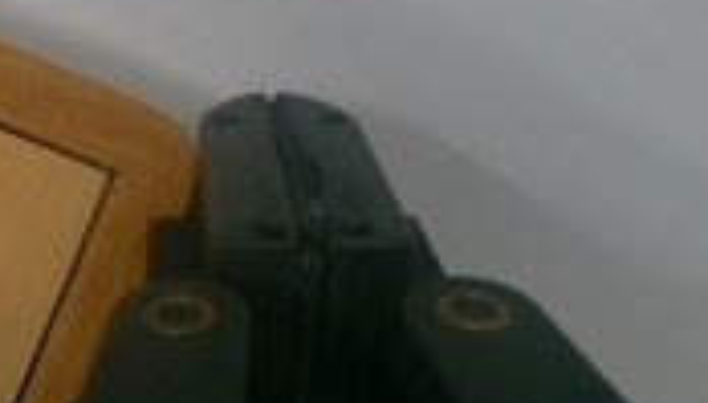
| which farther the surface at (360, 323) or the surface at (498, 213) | The surface at (498, 213). |
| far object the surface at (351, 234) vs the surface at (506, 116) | The surface at (506, 116). |
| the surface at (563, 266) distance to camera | 12.2 centimeters. |
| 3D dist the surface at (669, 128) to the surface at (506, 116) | 2.2 centimeters. |
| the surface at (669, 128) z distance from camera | 12.6 centimeters. |
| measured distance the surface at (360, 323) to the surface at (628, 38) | 6.7 centimeters. |
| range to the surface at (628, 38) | 12.6 centimeters. |
